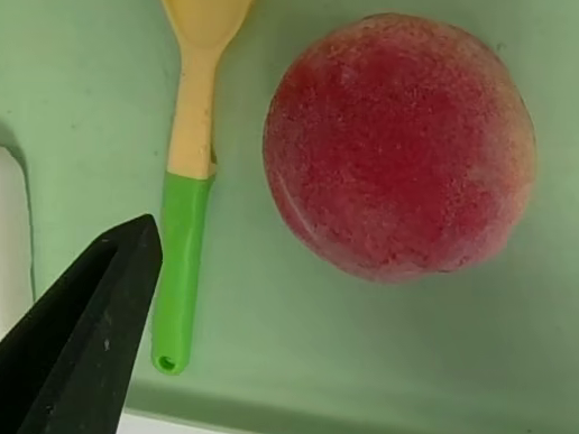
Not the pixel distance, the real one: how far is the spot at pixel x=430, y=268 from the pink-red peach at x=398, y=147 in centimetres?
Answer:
3.0 cm
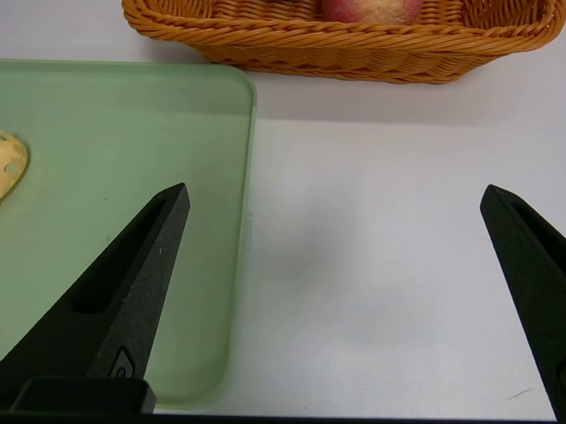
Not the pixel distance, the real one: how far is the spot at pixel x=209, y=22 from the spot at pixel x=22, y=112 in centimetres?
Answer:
20.7 cm
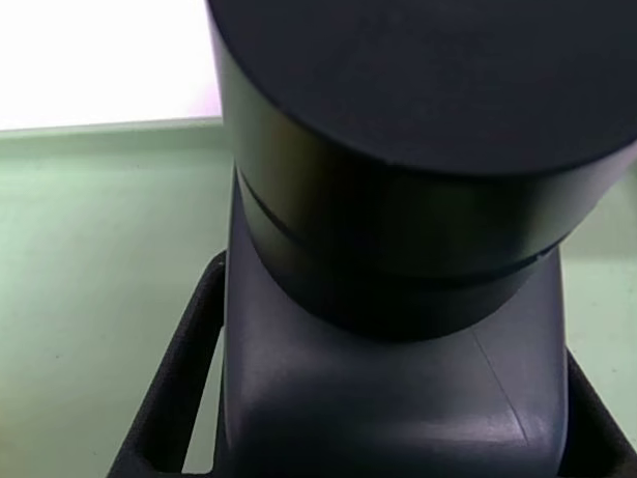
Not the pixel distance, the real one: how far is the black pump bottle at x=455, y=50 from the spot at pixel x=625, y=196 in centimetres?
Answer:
16.6 cm
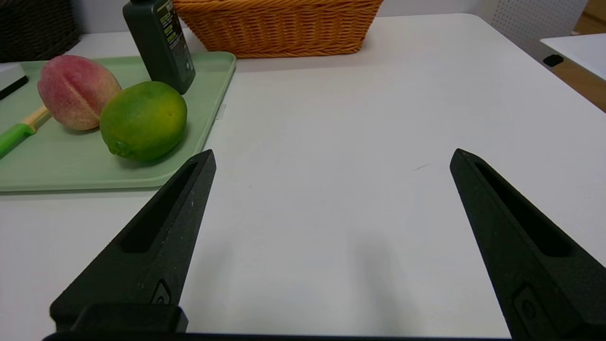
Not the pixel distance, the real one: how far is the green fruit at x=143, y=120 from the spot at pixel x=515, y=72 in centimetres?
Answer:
42.6 cm
